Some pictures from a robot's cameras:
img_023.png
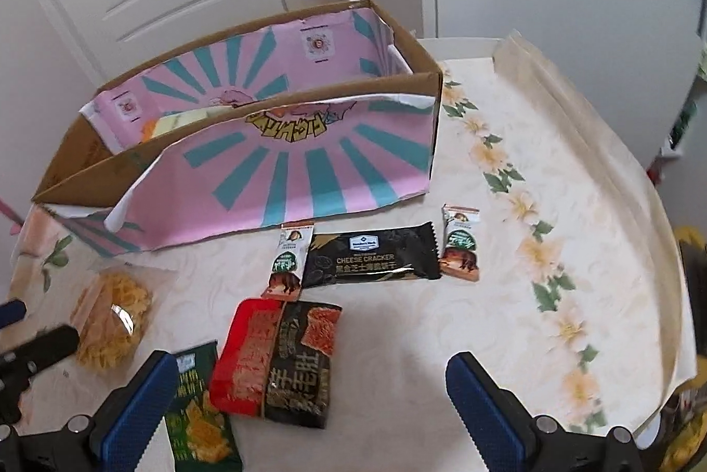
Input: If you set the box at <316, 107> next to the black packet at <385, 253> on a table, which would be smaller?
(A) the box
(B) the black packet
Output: B
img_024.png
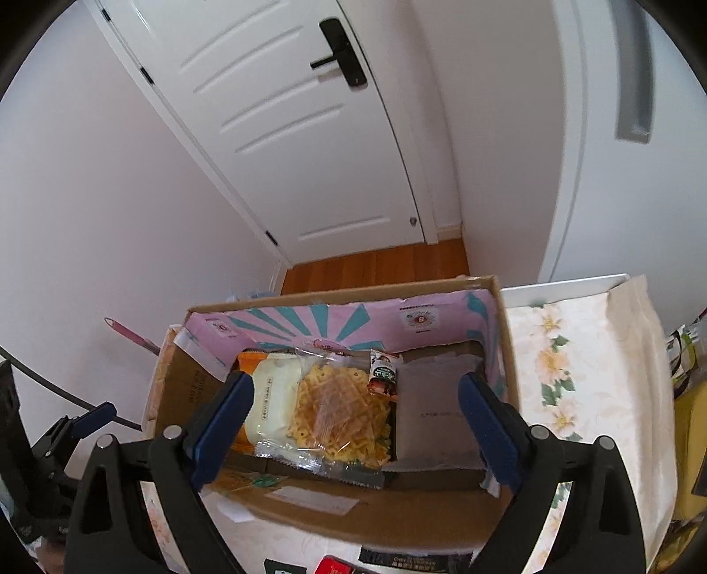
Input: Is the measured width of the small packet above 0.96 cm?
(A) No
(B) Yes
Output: B
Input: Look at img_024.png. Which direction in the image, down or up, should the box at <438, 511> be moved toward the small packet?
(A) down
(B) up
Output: B
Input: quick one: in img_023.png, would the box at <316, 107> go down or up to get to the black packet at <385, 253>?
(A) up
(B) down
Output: B
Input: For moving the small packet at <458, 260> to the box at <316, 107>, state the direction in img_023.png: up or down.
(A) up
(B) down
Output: A
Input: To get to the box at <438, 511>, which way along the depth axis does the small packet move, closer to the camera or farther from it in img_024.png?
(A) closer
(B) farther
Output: A
